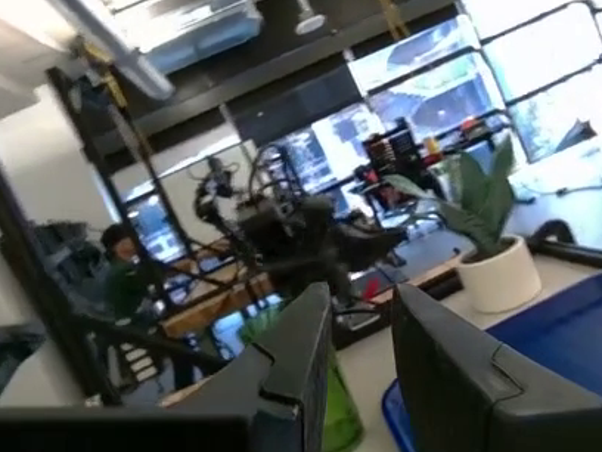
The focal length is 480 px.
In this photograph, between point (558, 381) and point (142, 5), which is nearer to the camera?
point (558, 381)

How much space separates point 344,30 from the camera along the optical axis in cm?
480.8

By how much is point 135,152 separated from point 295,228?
363.1 centimetres

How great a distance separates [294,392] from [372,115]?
492.4cm

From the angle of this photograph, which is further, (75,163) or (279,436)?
(75,163)

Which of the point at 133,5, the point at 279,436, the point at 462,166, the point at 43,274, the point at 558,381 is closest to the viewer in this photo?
the point at 279,436

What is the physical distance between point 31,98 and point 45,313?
3.767m

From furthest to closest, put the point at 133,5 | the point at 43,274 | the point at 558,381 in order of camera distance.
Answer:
1. the point at 133,5
2. the point at 43,274
3. the point at 558,381

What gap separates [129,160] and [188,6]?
1431 millimetres

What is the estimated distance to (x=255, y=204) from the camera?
654 millimetres

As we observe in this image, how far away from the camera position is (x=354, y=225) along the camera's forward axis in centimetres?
64.8

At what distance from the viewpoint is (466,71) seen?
15.625 ft

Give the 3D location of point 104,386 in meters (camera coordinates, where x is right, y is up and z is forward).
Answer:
(-0.334, -0.273, 0.825)

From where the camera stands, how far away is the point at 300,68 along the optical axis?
4854mm

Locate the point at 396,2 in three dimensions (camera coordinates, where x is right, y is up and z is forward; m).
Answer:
(0.963, 2.245, 4.757)

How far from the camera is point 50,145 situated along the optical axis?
397.4 centimetres

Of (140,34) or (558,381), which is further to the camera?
(140,34)

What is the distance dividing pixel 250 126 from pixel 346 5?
155.1 centimetres

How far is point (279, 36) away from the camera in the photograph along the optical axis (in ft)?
15.866

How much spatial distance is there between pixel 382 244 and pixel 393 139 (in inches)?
165.90

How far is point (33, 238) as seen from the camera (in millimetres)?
800

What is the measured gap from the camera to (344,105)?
487.5cm

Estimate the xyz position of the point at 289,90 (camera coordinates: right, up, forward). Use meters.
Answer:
(-0.103, 1.370, 4.876)
